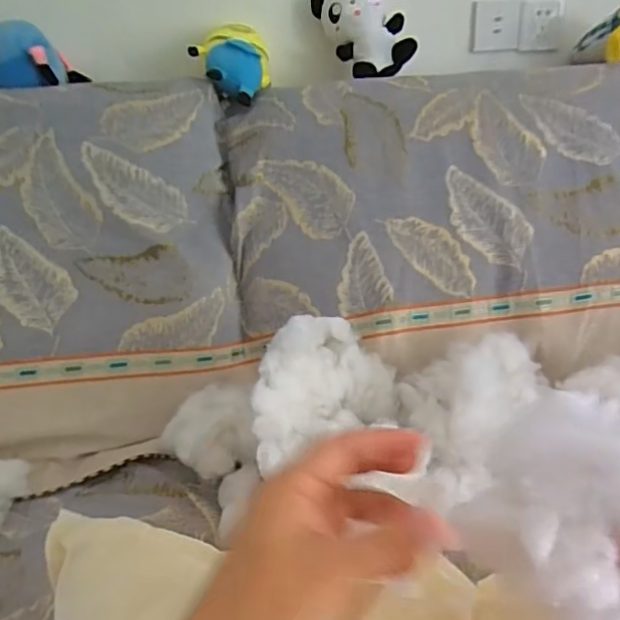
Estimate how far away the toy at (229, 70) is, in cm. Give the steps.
Opposite edges: (213, 30), (258, 93)
True span ≈ 13.0 cm
Apparent span = √((258 − 213)² + (93 − 30)²) = 77 px
Focal length ≈ 560 px
Distance from the camera = focal length × true span ÷ apparent span = 560 × 13.0 ÷ 77 = 94.5 cm
